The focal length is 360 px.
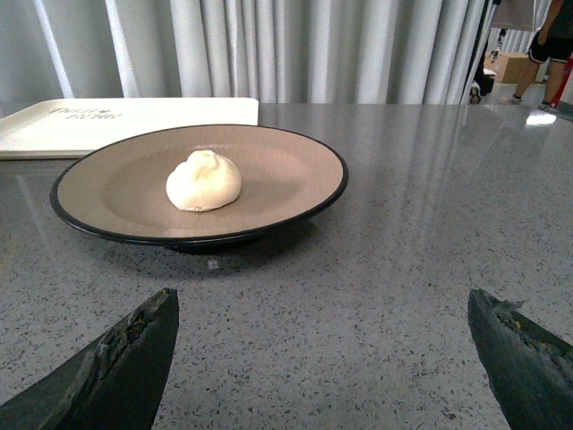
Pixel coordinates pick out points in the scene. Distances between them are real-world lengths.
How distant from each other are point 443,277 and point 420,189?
144 millimetres

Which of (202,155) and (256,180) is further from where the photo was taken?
(256,180)

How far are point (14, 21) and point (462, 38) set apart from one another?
822 mm

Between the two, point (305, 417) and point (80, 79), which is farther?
point (80, 79)

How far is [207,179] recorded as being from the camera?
0.261 m

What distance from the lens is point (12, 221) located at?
0.992 ft

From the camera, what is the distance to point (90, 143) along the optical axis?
47.2 centimetres

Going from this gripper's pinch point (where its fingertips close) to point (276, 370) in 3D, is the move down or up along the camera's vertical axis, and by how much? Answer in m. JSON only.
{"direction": "down", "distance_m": 0.054}

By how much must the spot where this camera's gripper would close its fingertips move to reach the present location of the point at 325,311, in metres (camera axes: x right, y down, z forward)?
(0.016, 0.033, 0.116)

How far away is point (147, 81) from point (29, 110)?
7.97 inches

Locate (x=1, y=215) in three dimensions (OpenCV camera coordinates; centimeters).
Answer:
(-25.1, -0.3, 31.1)

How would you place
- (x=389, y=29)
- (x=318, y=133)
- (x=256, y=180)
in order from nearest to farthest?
(x=256, y=180)
(x=318, y=133)
(x=389, y=29)

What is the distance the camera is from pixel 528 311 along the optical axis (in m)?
0.221

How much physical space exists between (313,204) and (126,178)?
0.166 m

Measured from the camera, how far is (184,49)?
0.642 m

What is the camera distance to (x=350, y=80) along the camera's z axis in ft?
2.343

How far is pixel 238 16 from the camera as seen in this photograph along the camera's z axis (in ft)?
2.010

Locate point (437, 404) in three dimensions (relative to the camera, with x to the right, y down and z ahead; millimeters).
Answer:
(71, 87, 167)

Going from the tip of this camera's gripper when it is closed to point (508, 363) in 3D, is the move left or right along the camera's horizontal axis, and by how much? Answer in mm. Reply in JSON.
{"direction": "right", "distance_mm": 44}

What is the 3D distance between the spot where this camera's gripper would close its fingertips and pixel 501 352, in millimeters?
47

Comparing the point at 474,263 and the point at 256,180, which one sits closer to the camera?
the point at 474,263

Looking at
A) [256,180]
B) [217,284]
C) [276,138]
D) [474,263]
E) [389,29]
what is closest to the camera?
[217,284]

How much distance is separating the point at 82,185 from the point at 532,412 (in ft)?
0.936

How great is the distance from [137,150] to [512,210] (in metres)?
0.357

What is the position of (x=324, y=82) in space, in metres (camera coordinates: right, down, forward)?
(0.073, -0.263, 0.686)

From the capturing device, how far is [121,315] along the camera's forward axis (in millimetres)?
212

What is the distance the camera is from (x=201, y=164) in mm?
263
